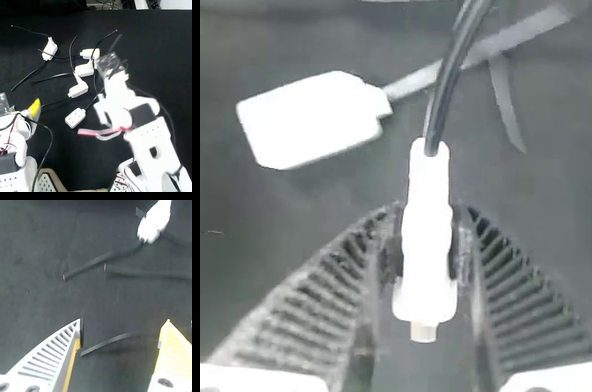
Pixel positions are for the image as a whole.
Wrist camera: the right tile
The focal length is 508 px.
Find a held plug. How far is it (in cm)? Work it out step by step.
Pixel: (427, 277)
Opposite edges: (420, 342), (442, 141)
Apparent span = sqrt((442 - 420)**2 + (342 - 141)**2) = 202 px
True span ~ 5.0 cm
Distance = focal length * true span / apparent span = 508 * 5.0 / 202 = 12.6 cm
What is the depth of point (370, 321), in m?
0.097
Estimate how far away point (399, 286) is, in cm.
12.4
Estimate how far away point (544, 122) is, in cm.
23.5
